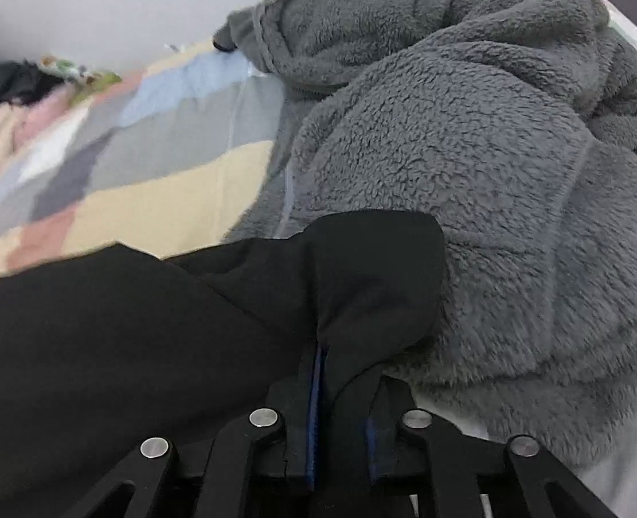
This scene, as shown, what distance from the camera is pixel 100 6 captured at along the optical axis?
3.444 ft

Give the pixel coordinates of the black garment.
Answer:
(106,336)

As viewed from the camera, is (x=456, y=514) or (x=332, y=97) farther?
(x=332, y=97)

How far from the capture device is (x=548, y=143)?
15.0cm

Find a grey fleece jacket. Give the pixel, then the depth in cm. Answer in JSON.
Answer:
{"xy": [479, 164], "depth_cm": 15.3}

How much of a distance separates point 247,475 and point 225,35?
0.63m

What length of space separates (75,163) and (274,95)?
1.252 feet

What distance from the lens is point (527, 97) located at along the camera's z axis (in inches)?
6.55

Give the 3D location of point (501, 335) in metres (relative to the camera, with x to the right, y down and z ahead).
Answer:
(0.079, 0.033, 0.136)

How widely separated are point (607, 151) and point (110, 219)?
469 mm

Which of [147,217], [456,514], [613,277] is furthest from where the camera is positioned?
[147,217]

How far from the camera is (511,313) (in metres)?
0.14

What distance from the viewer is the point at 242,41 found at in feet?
1.55

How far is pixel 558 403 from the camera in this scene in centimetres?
13.4

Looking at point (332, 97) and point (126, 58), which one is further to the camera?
point (126, 58)

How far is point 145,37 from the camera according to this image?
1.24 metres

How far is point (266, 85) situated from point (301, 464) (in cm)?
44.6

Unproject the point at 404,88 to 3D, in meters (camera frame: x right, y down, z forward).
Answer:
(0.052, -0.105, 0.194)

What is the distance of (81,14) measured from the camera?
1.04 metres
